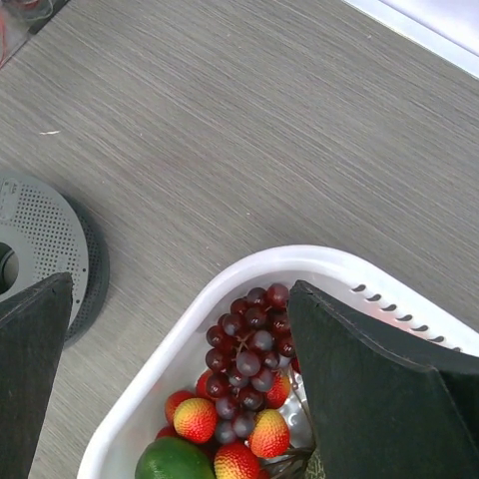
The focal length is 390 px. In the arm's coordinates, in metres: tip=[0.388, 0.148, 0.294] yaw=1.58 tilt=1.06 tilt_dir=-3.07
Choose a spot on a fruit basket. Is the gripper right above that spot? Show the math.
Fruit basket: at (348, 278)
Where the gripper would land: (201, 297)
Offset right in the picture ≈ 0.102 m
Offset up in the picture ≈ 0.012 m
Picture right, in the arm's axes = (cos(yaw), sin(yaw)) = (cos(1.58), sin(1.58)) = (-0.009, 1.000)
Picture up, in the arm's axes = (-sin(yaw), cos(yaw)) = (-1.000, -0.009)
Move = offset right · picture right + offset up · picture up = 0.102 · (-0.009, 1.000) + 0.012 · (-1.000, -0.009) = (-0.013, 0.102) m
New position = tip + move = (0.388, 0.148) + (-0.013, 0.102) = (0.375, 0.250) m
Length of the move = √((-0.013)² + 0.102²) = 0.103 m
Lined up (within 0.02 m)? 0.103 ≥ 0.02, so no
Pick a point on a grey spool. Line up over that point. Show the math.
Grey spool: at (0, 232)
Where the gripper would land: (201, 297)
Offset right in the picture ≈ -0.205 m
Offset up in the picture ≈ 0.066 m
Picture right, in the arm's axes = (cos(yaw), sin(yaw)) = (cos(1.58), sin(1.58)) = (-0.009, 1.000)
Picture up, in the arm's axes = (-sin(yaw), cos(yaw)) = (-1.000, -0.009)
Move = offset right · picture right + offset up · picture up = -0.205 · (-0.009, 1.000) + 0.066 · (-1.000, -0.009) = (-0.064, -0.206) m
New position = tip + move = (0.388, 0.148) + (-0.064, -0.206) = (0.324, -0.058) m
Length of the move = √((-0.064)² + (-0.206)²) = 0.216 m
Lined up already (within 0.02 m)? 0.216 ≥ 0.02, so no
